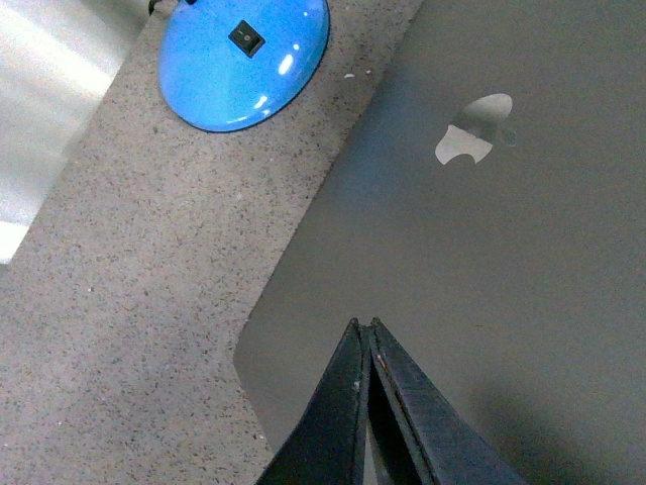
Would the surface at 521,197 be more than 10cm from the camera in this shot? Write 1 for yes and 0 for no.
1
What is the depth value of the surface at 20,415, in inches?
Approx. 11.9in.
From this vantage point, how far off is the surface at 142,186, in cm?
Approx. 30.7cm.
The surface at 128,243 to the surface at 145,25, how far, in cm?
Approx. 19.7cm.
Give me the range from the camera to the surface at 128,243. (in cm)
Approx. 29.9cm.
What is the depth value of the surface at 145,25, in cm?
Approx. 34.9cm.
